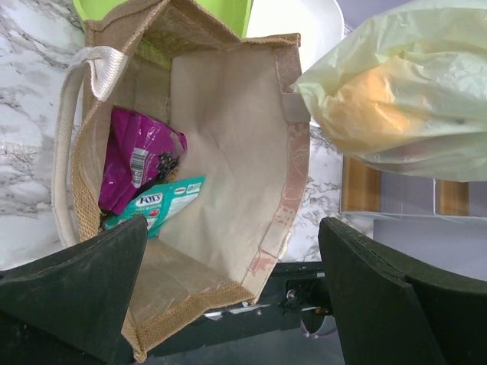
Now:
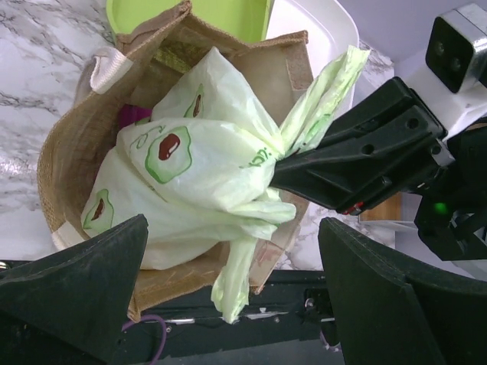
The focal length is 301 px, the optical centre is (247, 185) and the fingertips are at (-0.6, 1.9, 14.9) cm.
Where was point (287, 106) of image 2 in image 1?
[275, 110]
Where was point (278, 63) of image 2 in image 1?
[267, 64]
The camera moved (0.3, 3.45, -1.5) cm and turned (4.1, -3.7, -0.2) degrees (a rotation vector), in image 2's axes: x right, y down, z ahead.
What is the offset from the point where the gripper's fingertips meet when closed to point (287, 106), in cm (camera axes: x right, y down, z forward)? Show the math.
In image 1: (275, 110)
Lens distortion: small
With the camera's turn undone = (275, 110) rotated by (-4.1, 3.7, 0.2) degrees = (294, 132)
Shift in y = 132 - 106 = 26 px
Pixels from centre = 132 - 185 = -53 px
Depth = (focal length * move down - pixels from centre * move ahead) / shift = (301 * 3.45 - (-53) * (-1.5)) / 26 = (1038.45 - 79.5) / 26 = 958.95 / 26 = 36.9 cm
Right of the camera = (x - centre x) * depth / focal length = (287 - 247) * 36.9 / 301 = 4.9 cm
Down from the camera = (y - centre y) * depth / focal length = (106 - 185) * 36.9 / 301 = -9.7 cm
From the fingertips = (right, down, depth) - fingertips = (4.9, -9.7, 36.9) - (-0.6, 1.9, 14.9) = (5.5, -11.6, 22.0) cm
Between the fingers? no
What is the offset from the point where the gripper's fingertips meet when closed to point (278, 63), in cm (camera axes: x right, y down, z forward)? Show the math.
In image 1: (267, 64)
Lens distortion: small
With the camera's turn undone = (267, 64) rotated by (-4.1, 3.7, 0.2) degrees = (286, 88)
Shift in y = 88 - 63 = 25 px
Pixels from centre = 88 - 185 = -97 px
Depth = (focal length * move down - pixels from centre * move ahead) / shift = (301 * 3.45 - (-97) * (-1.5)) / 25 = (1038.45 - 145.5) / 25 = 892.95 / 25 = 35.7 cm
Right of the camera = (x - centre x) * depth / focal length = (278 - 247) * 35.7 / 301 = 3.7 cm
Down from the camera = (y - centre y) * depth / focal length = (63 - 185) * 35.7 / 301 = -14.5 cm
From the fingertips = (right, down, depth) - fingertips = (3.7, -14.5, 35.7) - (-0.6, 1.9, 14.9) = (4.3, -16.4, 20.8) cm
Between the fingers? no
